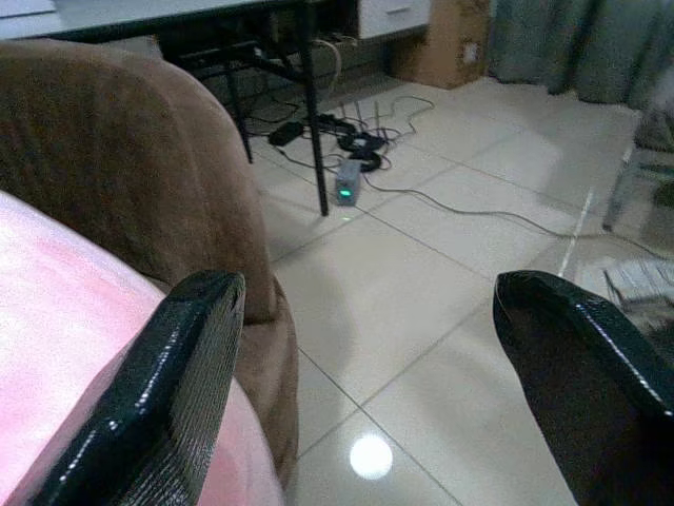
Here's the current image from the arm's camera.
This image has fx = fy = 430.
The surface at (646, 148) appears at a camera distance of 114.4 cm.
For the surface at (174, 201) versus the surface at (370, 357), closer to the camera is the surface at (174, 201).
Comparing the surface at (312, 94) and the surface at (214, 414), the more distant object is the surface at (312, 94).
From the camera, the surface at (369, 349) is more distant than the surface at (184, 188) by 47.2 cm.
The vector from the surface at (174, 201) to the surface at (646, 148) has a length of 121.6 cm.
